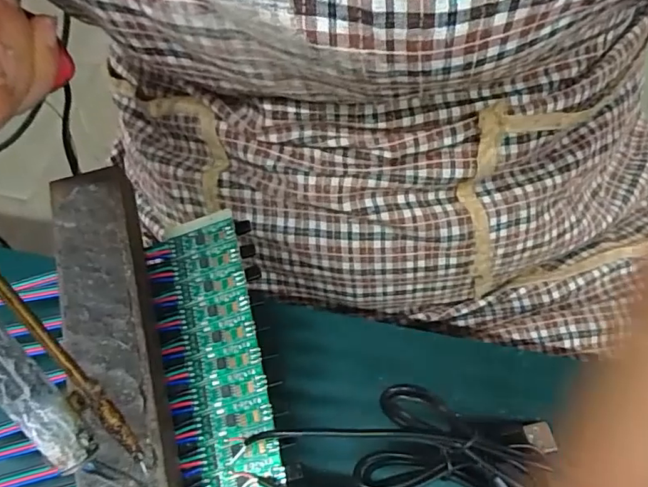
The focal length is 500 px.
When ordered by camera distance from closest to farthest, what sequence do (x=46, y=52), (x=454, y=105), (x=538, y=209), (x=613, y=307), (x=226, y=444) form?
(x=226, y=444), (x=46, y=52), (x=454, y=105), (x=538, y=209), (x=613, y=307)

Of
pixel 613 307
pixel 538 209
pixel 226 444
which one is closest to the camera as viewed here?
pixel 226 444

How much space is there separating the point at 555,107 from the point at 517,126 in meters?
0.023

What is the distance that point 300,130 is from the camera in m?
0.252

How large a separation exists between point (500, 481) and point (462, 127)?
15.4 cm

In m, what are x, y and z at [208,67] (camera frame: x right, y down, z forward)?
(-0.046, -0.069, 0.209)

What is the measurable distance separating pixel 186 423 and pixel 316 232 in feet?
0.392

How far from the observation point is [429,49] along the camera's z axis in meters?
0.158

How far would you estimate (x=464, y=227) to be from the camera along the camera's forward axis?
0.856 ft

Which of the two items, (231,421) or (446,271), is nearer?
(231,421)

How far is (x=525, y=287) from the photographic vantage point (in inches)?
11.92

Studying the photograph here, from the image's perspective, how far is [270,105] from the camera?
9.43 inches

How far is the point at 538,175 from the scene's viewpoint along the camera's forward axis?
0.888ft

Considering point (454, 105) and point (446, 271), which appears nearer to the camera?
point (454, 105)

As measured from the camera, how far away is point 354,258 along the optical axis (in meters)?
0.274

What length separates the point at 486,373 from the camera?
0.719 ft

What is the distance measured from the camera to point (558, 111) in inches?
9.68

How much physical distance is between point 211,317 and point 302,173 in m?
0.084

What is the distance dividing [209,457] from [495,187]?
0.194 metres

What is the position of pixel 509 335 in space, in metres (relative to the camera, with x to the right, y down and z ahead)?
(0.110, 0.055, 0.290)

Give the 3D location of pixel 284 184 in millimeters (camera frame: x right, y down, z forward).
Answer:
(-20, -29, 260)

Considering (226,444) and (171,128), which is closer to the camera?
(226,444)

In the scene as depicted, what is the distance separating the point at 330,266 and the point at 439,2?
15.8 cm
